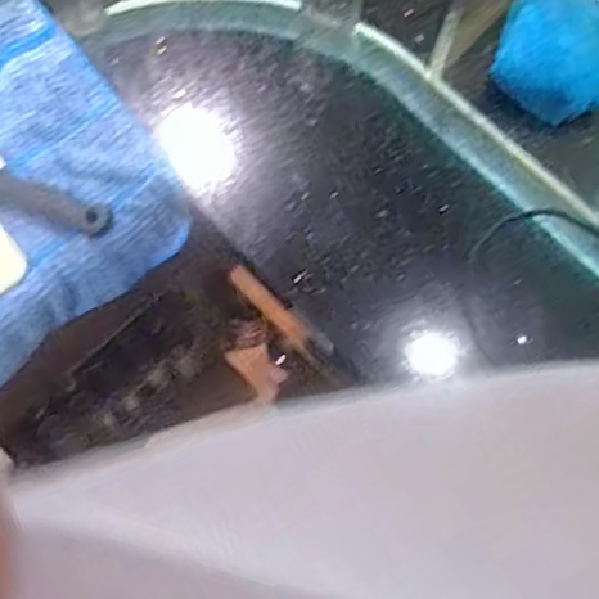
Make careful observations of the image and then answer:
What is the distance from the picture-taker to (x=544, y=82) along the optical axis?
650mm

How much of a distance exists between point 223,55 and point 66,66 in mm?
422

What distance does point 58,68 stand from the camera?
670 mm

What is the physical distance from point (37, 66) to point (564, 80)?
1.491 ft

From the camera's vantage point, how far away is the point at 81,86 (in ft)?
2.190

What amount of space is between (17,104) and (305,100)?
0.494 meters

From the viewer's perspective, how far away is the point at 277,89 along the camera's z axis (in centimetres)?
106.7

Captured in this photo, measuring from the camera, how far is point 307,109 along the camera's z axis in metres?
1.074

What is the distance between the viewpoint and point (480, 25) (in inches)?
37.79

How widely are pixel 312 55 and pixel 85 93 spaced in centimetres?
44.4

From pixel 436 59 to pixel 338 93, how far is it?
138 millimetres

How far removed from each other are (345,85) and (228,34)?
174 millimetres

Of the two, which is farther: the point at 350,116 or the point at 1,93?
the point at 350,116

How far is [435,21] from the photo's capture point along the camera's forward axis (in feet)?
3.189

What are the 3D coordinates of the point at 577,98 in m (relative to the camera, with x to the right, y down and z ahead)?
(0.233, -0.169, 0.653)

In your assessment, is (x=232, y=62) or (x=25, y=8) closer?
(x=25, y=8)

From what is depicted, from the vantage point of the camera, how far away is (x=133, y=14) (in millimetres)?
1041

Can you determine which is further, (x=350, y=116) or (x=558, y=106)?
(x=350, y=116)

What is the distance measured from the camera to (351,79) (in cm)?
104.1

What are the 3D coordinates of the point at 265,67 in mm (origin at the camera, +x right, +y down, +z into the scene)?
(-48, -319, 1052)

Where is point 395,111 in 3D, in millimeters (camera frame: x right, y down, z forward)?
(130, -257, 1050)
